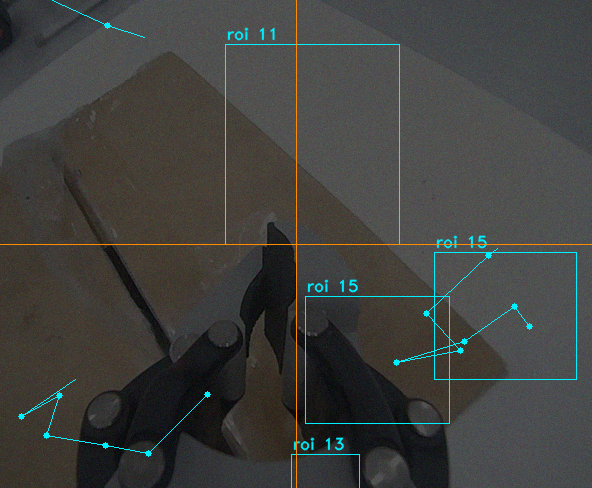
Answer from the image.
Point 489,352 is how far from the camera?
144mm
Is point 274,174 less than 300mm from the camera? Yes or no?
yes
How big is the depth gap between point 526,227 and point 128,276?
155mm
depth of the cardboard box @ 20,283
185mm
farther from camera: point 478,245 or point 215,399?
point 478,245
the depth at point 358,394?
69mm
